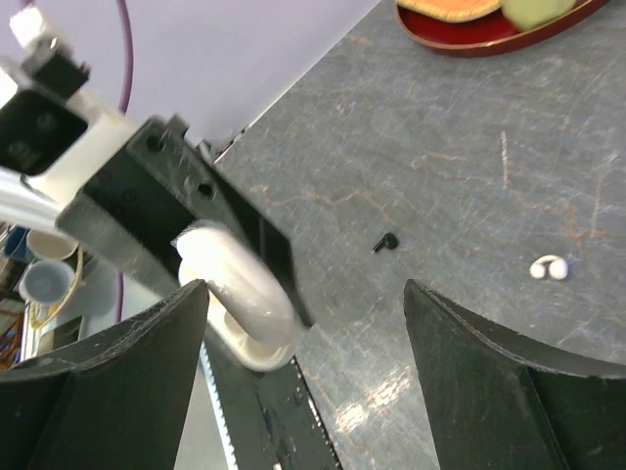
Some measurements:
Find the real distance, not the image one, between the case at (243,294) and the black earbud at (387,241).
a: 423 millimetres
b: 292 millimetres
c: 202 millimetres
b
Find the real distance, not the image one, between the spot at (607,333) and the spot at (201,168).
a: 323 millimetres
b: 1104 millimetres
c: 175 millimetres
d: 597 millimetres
a
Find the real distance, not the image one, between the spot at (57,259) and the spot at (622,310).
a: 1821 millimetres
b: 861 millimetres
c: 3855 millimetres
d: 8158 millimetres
b
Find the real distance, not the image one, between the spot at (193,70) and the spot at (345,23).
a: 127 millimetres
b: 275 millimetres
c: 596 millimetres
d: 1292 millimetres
b
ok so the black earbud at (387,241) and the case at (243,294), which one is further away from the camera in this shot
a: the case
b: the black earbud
b
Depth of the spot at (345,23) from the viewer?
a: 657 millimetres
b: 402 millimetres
a
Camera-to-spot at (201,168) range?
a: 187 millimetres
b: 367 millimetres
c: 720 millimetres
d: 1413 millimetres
a
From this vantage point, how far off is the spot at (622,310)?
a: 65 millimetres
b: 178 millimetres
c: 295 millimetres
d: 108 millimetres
c
